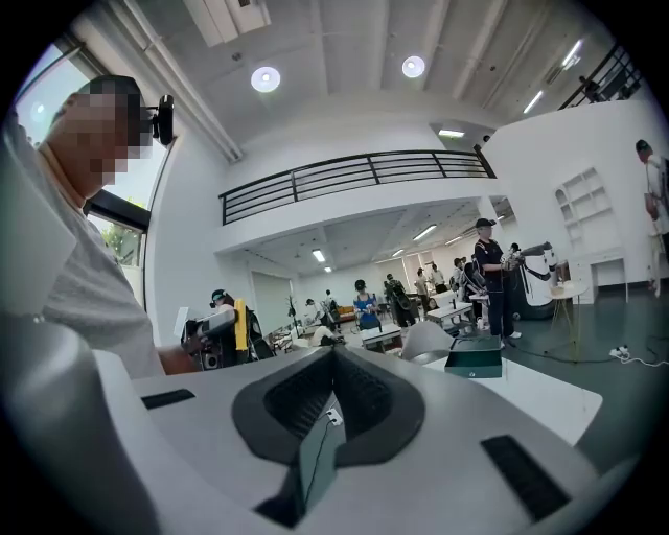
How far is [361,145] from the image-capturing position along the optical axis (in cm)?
287.4

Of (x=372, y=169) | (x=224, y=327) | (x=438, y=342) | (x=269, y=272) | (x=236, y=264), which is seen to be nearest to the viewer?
(x=224, y=327)

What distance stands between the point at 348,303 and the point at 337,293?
56.4 centimetres

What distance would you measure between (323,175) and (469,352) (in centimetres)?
320.2

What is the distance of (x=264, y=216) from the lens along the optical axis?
2498mm

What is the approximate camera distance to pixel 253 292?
354.8 cm

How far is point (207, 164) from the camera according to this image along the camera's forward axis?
233.3cm

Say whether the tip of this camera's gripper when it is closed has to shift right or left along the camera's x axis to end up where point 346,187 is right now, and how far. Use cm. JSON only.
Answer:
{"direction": "right", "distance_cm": 20.8}

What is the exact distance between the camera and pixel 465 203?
121.47 inches

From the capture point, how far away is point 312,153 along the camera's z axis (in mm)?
2892

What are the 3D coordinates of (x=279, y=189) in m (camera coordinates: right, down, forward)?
(-1.061, -1.503, 2.735)

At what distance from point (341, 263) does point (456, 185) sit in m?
4.139

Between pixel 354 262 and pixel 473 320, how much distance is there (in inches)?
157.04

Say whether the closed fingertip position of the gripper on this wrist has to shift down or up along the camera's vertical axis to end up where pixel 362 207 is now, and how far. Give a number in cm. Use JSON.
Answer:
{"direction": "up", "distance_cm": 103.9}

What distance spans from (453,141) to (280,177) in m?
6.100

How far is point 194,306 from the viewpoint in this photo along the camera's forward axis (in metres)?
1.825

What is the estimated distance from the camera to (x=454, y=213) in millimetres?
3673

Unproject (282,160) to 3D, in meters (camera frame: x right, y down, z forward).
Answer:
(-1.127, -2.318, 2.909)

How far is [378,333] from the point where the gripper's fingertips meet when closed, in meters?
2.432

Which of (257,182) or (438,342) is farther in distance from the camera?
(257,182)

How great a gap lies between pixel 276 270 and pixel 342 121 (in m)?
4.712

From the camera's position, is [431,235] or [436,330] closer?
[436,330]

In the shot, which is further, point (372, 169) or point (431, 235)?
point (431, 235)

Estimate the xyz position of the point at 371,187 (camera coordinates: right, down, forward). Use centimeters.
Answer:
(60.6, -136.1, 245.1)

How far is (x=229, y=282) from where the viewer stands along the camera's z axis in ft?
9.118

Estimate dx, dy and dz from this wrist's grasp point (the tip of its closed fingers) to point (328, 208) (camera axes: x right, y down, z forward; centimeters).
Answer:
(-10.2, -102.3, 234.7)

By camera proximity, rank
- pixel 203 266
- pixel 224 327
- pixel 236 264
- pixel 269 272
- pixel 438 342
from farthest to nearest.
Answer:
pixel 269 272
pixel 236 264
pixel 203 266
pixel 438 342
pixel 224 327
